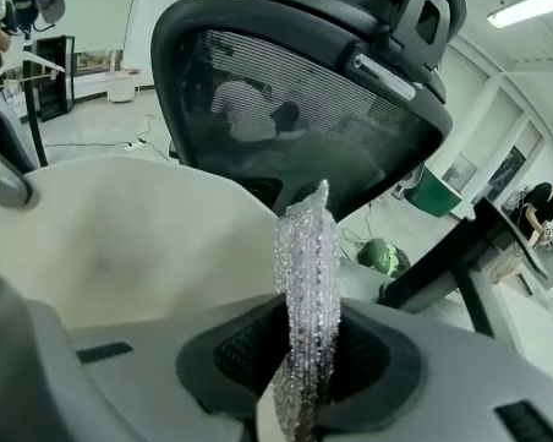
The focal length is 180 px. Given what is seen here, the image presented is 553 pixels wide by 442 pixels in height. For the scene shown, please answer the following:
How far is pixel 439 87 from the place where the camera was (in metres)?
0.162

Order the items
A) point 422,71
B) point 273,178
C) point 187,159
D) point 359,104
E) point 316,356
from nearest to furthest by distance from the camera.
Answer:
point 316,356
point 422,71
point 359,104
point 187,159
point 273,178

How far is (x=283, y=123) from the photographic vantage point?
0.258 meters

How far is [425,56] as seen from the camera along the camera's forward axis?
105 mm

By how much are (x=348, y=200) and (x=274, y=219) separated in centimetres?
38.0

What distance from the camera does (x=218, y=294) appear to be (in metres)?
0.171

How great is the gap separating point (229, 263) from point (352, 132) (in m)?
0.281

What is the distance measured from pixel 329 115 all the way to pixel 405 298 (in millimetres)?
277

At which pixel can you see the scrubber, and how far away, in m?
[307,288], 0.076 m

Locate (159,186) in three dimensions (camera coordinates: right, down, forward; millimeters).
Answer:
(-109, -29, 159)

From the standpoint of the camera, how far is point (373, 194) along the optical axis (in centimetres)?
41.6

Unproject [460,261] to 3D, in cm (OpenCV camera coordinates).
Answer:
(17.5, 4.4, 12.5)

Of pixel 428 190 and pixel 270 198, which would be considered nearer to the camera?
pixel 270 198

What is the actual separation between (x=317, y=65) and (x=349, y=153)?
19.1 centimetres

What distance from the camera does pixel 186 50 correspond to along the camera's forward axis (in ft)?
0.495

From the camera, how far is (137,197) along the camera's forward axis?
0.159m

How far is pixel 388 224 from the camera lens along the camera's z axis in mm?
1933

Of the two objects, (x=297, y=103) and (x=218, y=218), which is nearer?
(x=218, y=218)
